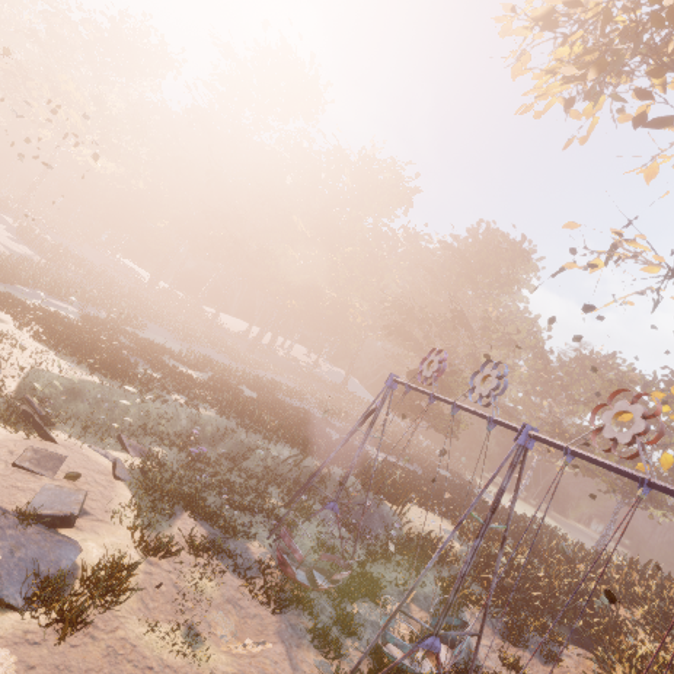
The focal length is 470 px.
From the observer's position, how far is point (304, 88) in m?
68.2

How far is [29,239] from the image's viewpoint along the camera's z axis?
46.2 m

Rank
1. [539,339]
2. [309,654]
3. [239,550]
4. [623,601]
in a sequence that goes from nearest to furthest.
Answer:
[309,654] < [239,550] < [623,601] < [539,339]

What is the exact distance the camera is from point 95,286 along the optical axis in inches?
1785

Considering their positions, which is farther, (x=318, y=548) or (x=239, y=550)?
(x=318, y=548)

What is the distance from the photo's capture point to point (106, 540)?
10.00m

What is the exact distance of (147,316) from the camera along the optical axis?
47927mm

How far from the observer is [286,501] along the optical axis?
721 inches

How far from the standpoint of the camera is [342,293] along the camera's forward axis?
69.8 metres

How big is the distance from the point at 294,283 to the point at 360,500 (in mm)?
52072

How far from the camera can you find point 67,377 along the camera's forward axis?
16727 millimetres

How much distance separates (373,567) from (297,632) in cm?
616

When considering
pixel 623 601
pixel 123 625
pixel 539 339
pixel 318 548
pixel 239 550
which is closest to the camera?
pixel 123 625

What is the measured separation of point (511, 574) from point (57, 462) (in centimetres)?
1776

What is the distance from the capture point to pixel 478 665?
12.2m

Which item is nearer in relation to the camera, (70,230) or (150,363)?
(150,363)

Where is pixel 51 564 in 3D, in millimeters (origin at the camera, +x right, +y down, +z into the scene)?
(-4937, 3922, 7827)

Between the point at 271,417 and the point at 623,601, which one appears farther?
the point at 271,417

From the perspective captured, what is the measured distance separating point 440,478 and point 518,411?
19.8 m

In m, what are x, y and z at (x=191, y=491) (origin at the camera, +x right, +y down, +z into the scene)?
(-4.45, 4.70, 13.96)

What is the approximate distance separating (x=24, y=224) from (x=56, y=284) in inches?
709

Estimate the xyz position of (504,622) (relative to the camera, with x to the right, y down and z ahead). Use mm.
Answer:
(5849, 10038, 16475)

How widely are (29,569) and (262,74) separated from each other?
6832cm
